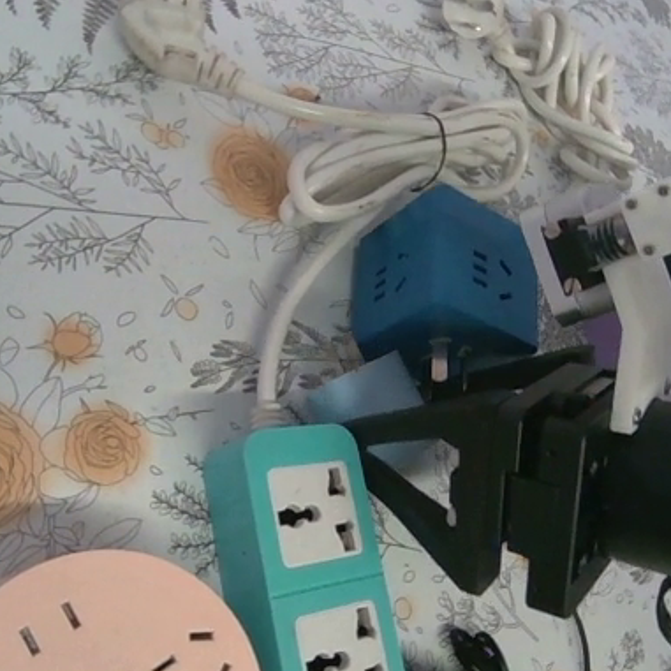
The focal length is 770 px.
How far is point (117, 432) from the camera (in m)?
0.27
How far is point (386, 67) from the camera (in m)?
0.41
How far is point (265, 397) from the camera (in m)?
0.30
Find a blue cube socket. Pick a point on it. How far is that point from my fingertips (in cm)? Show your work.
Where the fingertips would meet: at (326, 661), depth ≈ 9.5 cm
Blue cube socket: at (446, 273), depth ≈ 29.9 cm
Forward = object depth - fingertip depth = 29.9 - 9.5 = 20.4 cm
Right of the fingertips ≈ 5.1 cm
Down from the fingertips ≈ -7.8 cm
Straight-line distance = √(forward² + right² + down²) = √(20.4² + 5.1² + (-7.8)²) = 22.4 cm
